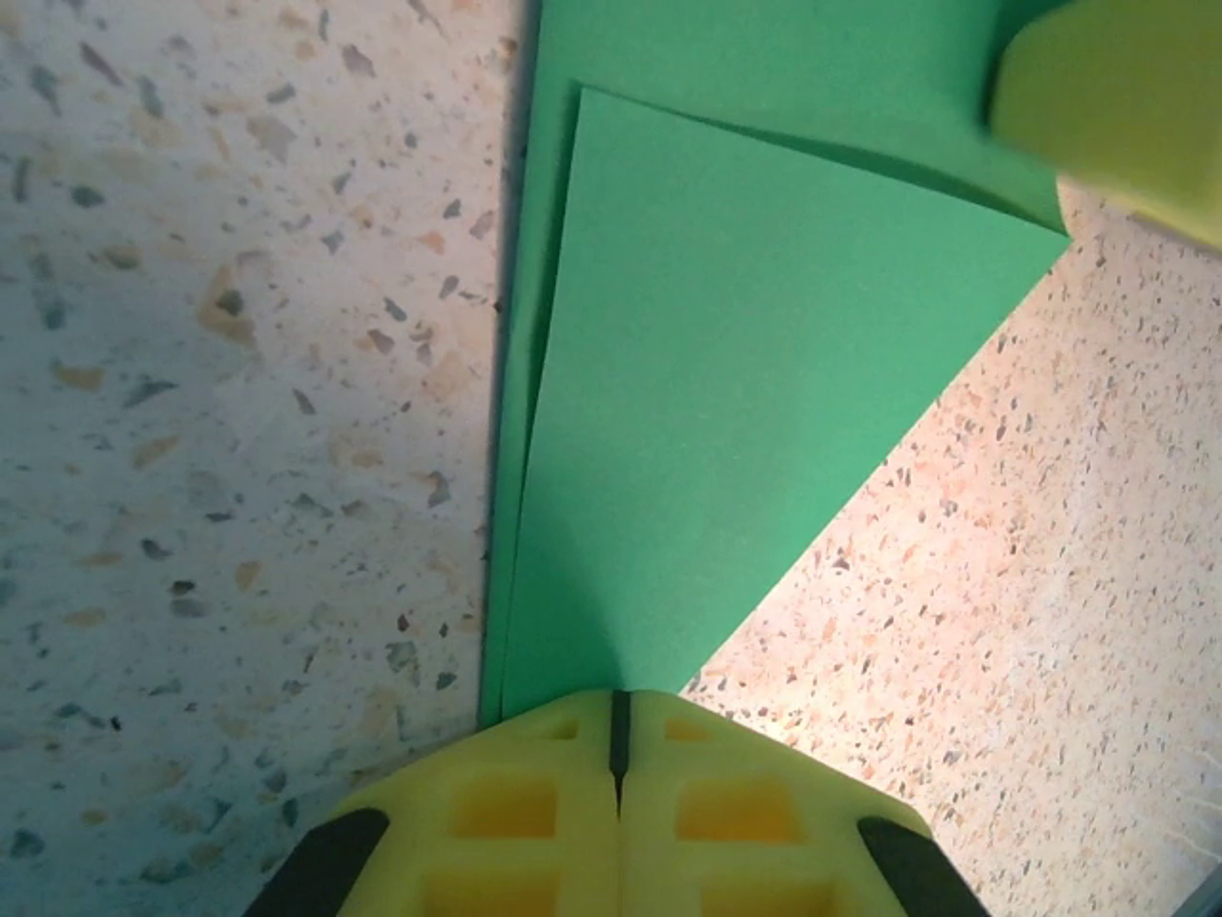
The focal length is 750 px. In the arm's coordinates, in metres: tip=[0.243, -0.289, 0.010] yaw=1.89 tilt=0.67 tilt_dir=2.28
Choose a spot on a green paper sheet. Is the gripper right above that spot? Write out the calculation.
Green paper sheet: at (766, 306)
Going straight down, the gripper lands at: (608, 720)
Offset right in the picture: about 0.021 m
Offset up in the picture: about 0.052 m
Picture right, in the arm's axes = (cos(yaw), sin(yaw)) = (cos(1.89), sin(1.89)) = (-0.314, 0.949)
Picture up, in the arm's axes = (-sin(yaw), cos(yaw)) = (-0.949, -0.314)
Move = offset right * picture right + offset up * picture up = 0.021 * (-0.314, 0.949) + 0.052 * (-0.949, -0.314) = (-0.056, 0.004) m
New position = tip + move = (0.243, -0.289) + (-0.056, 0.004) = (0.187, -0.285) m
Length of the move = sqrt((-0.056)^2 + 0.004^2) = 0.056 m
Lined up (within 0.02 m)? 0.056 >= 0.02, so no
